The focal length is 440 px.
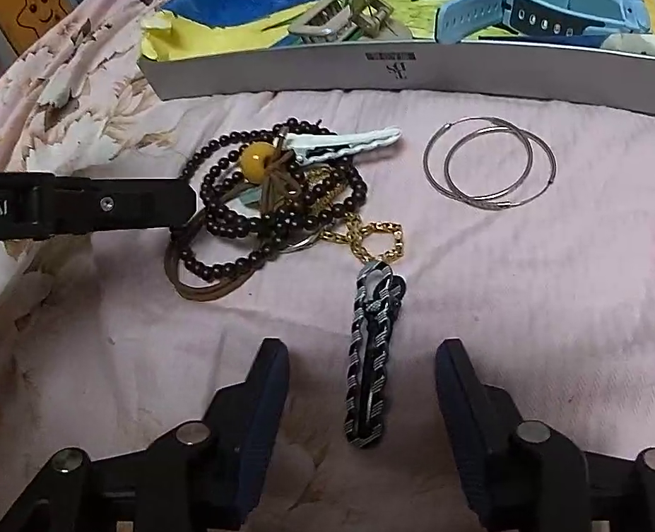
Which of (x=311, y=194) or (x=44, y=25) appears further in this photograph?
(x=44, y=25)

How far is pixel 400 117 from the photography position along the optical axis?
0.622ft

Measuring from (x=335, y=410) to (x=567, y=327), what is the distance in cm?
7.4

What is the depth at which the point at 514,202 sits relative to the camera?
5.81 inches

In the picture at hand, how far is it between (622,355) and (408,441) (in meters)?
0.068

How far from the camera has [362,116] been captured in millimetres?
199

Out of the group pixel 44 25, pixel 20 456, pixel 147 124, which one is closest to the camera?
pixel 20 456

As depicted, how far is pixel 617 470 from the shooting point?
2.48 inches

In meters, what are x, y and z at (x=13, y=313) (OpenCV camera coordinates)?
(-0.176, 0.029, 0.195)

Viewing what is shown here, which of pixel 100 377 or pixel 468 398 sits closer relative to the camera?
pixel 468 398

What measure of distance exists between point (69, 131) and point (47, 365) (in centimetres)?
22.2

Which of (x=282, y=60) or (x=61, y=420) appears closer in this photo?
(x=61, y=420)

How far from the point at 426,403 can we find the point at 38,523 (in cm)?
10.3

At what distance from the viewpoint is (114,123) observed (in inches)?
10.89

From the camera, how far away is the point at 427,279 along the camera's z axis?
143 mm

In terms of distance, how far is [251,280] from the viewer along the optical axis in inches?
6.51

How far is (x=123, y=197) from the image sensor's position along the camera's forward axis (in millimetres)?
146

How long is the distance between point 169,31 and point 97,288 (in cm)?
19.4

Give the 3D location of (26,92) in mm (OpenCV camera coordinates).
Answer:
(-348, -188, 377)

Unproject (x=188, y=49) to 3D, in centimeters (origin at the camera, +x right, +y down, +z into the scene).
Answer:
(-10.6, -15.8, 28.2)

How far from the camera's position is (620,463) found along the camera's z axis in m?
0.065

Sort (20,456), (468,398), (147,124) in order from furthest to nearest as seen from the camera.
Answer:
(147,124), (20,456), (468,398)

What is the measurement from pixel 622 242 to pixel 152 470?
0.150 metres
